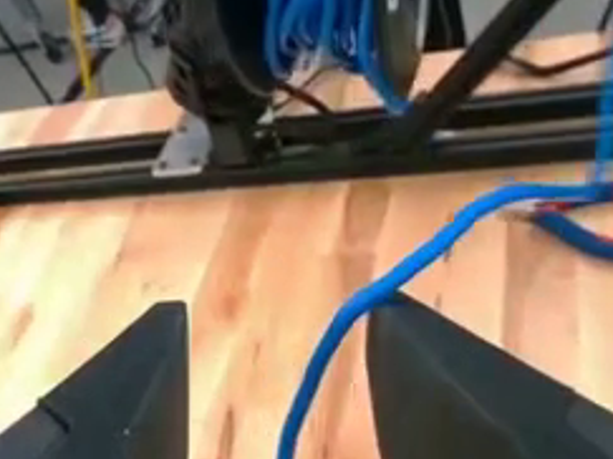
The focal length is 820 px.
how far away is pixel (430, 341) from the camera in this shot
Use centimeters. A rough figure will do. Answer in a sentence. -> From the lens, pixel (430, 341) is about 9 centimeters away.
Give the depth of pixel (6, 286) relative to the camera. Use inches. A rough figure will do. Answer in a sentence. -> In camera coordinates, pixel (6, 286) has a depth of 27 inches.
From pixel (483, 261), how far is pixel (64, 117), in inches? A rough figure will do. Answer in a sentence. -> Taking depth into account, pixel (483, 261) and pixel (64, 117) are 20 inches apart.
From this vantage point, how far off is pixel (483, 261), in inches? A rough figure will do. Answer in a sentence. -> The range from the camera to pixel (483, 261) is 22 inches.
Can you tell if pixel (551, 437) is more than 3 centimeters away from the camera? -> Yes.
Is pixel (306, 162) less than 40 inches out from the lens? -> Yes.
